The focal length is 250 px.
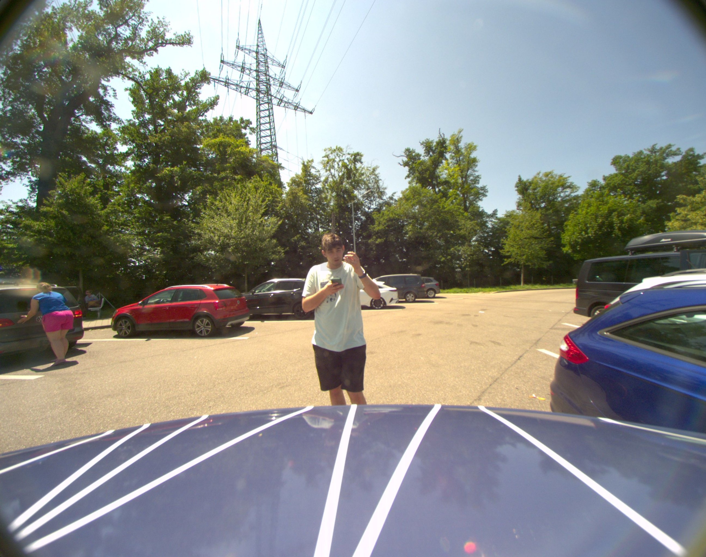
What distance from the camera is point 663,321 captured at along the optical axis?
1.43m

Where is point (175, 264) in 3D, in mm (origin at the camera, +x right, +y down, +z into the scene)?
(-14737, -1408, 20405)

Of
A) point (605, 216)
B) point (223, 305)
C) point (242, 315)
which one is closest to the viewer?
point (223, 305)

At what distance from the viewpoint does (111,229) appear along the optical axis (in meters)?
12.5

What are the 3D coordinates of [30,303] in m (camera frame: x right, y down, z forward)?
(-6.25, 0.42, 4.78)

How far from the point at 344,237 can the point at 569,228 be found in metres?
24.8

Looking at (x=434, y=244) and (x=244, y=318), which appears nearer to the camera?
(x=244, y=318)

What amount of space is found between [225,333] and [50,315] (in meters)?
3.76

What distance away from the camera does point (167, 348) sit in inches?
255

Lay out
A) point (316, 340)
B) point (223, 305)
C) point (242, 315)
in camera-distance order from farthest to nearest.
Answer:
point (242, 315) > point (223, 305) > point (316, 340)

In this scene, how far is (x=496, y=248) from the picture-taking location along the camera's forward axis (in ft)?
110

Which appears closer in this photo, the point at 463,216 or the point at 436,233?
the point at 436,233

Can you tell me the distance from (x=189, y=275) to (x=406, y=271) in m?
21.9

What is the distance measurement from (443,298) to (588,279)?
1100cm

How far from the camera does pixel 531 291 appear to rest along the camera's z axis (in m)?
21.4

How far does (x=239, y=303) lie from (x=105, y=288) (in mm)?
20443

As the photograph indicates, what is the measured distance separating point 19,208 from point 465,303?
31624mm

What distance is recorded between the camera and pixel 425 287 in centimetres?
1474

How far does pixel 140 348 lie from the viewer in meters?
6.42

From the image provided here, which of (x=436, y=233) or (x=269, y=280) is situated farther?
(x=436, y=233)

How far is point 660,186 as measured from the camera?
44.5 metres

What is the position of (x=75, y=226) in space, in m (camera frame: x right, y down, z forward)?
(-12.66, -2.47, 11.23)

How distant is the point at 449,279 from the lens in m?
33.3
